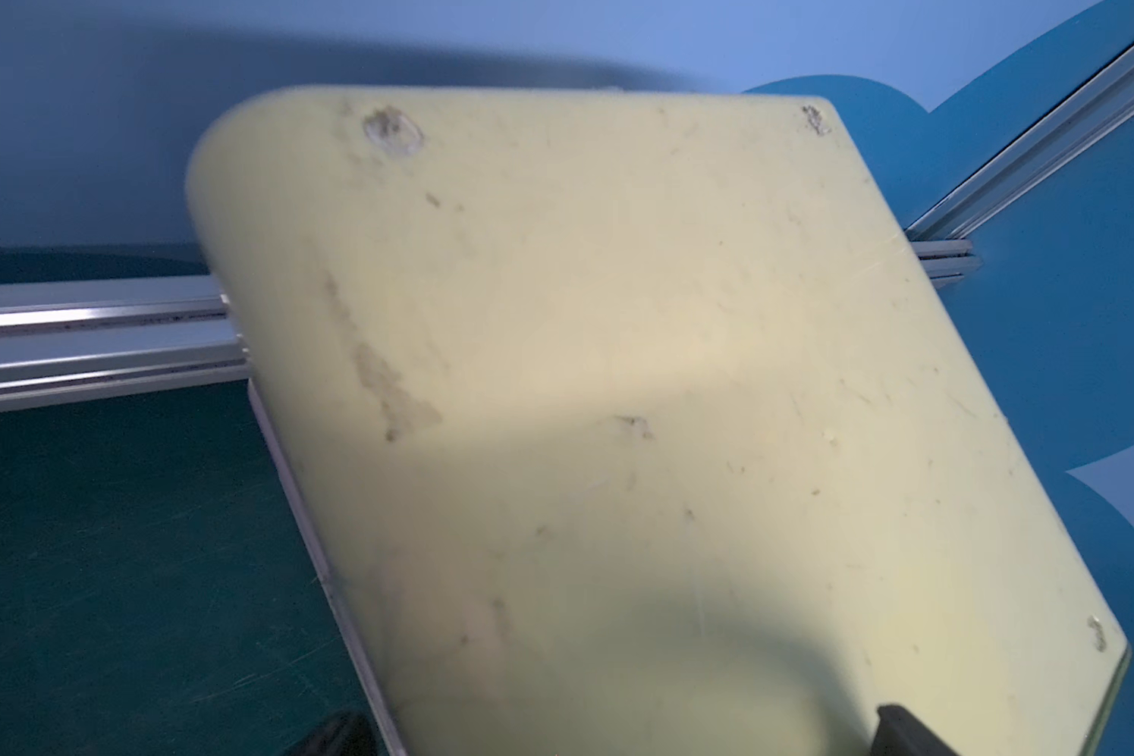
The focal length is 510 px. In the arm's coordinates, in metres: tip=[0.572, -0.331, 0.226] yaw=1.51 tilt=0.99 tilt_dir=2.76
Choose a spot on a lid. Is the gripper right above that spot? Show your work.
Lid: at (614, 405)
Going straight down, the gripper lands at: (626, 692)
Gap right in the image ≈ -0.011 m
Gap up in the image ≈ 0.045 m
Image right, in the arm's axes = (cos(yaw), sin(yaw)) = (cos(1.51), sin(1.51)) = (0.061, 0.998)
Image up, in the arm's axes = (-sin(yaw), cos(yaw)) = (-0.998, 0.061)
Move = gap right · image right + gap up · image up = -0.011 · (0.061, 0.998) + 0.045 · (-0.998, 0.061) = (-0.046, -0.008) m
Target = tip + move = (0.572, -0.331) + (-0.046, -0.008) = (0.526, -0.339) m
Distance to move = √((-0.046)² + (-0.008)²) = 0.047 m
Lined up (within 0.02 m)? 0.047 ≥ 0.02, so no
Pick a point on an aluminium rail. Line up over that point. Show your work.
Aluminium rail: at (61, 344)
Going straight down, the gripper lands at: (626, 692)
Gap right in the image ≈ -0.165 m
Gap up in the image ≈ 0.104 m
Image right, in the arm's axes = (cos(yaw), sin(yaw)) = (cos(1.51), sin(1.51)) = (0.061, 0.998)
Image up, in the arm's axes = (-sin(yaw), cos(yaw)) = (-0.998, 0.061)
Move = gap right · image right + gap up · image up = -0.165 · (0.061, 0.998) + 0.104 · (-0.998, 0.061) = (-0.114, -0.158) m
Target = tip + move = (0.572, -0.331) + (-0.114, -0.158) = (0.458, -0.489) m
Distance to move = √((-0.114)² + (-0.158)²) = 0.195 m
Lined up before moving (within 0.02 m)? 0.195 ≥ 0.02, so no
